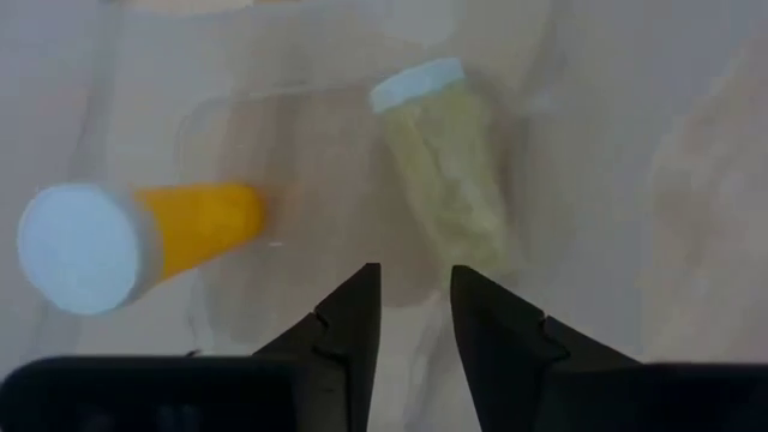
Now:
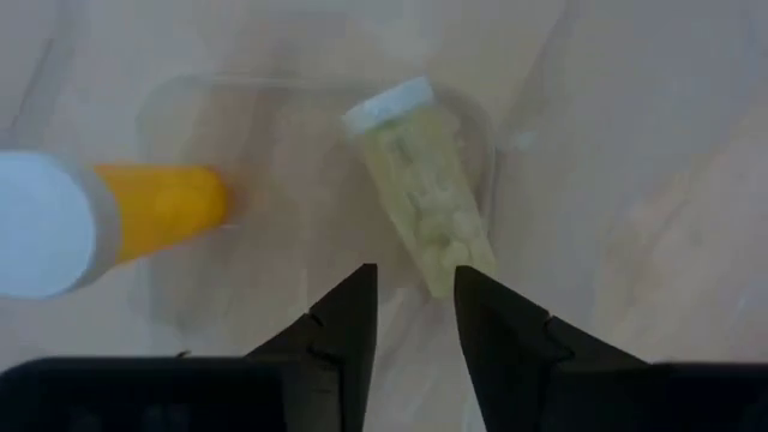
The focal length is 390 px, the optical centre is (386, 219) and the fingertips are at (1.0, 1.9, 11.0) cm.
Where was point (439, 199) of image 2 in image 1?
[463, 186]
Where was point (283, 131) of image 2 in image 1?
[307, 138]
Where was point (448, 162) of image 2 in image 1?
[471, 143]
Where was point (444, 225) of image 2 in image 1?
[471, 213]
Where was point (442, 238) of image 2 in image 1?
[470, 228]
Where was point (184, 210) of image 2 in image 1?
[222, 224]
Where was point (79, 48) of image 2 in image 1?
[114, 93]
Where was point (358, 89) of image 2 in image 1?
[374, 81]
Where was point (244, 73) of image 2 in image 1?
[263, 87]
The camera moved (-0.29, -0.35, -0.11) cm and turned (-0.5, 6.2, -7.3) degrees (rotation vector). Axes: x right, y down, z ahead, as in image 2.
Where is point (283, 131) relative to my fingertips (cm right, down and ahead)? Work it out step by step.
Match in image 1: (307, 138)
Lens distortion: small
With the camera's turn undone = (307, 138) rotated by (0.5, -6.2, 7.3) degrees = (273, 120)
Shift in y = 120 - 131 = -11 px
Pixels from centre = 120 - 219 = -99 px
Depth = (focal length * move down - pixels from centre * move ahead) / shift = (390 * (-0.35) - (-99) * (-0.11)) / (-11) = (-136.5 - 10.89) / (-11) = -147.39 / (-11) = 13.4 cm
Right of the camera = (x - centre x) * depth / focal length = (283 - 386) * 13.4 / 390 = -3.5 cm
Down from the camera = (y - centre y) * depth / focal length = (131 - 219) * 13.4 / 390 = -3.0 cm
From the fingertips = (right, down, depth) - fingertips = (-3.5, -3.0, 13.4) - (1.0, 1.9, 11.0) = (-4.5, -4.9, 2.4) cm
If I closed now, would that point be between the fingertips? no
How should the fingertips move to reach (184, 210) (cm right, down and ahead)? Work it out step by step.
Match in image 1: (222, 224)
Lens distortion: small
With the camera's turn undone = (222, 224) rotated by (0.5, -6.2, 7.3) degrees = (171, 196)
Shift in y = 196 - 210 = -14 px
Pixels from centre = 196 - 219 = -23 px
Depth = (focal length * move down - pixels from centre * move ahead) / shift = (390 * (-0.35) - (-23) * (-0.11)) / (-14) = (-136.5 - 2.53) / (-14) = -139.03 / (-14) = 9.9 cm
Right of the camera = (x - centre x) * depth / focal length = (184 - 386) * 9.9 / 390 = -5.1 cm
Down from the camera = (y - centre y) * depth / focal length = (210 - 219) * 9.9 / 390 = -0.2 cm
From the fingertips = (right, down, depth) - fingertips = (-5.1, -0.2, 9.9) - (1.0, 1.9, 11.0) = (-6.1, -2.1, -1.1) cm
If I closed now, would that point be between the fingertips? no
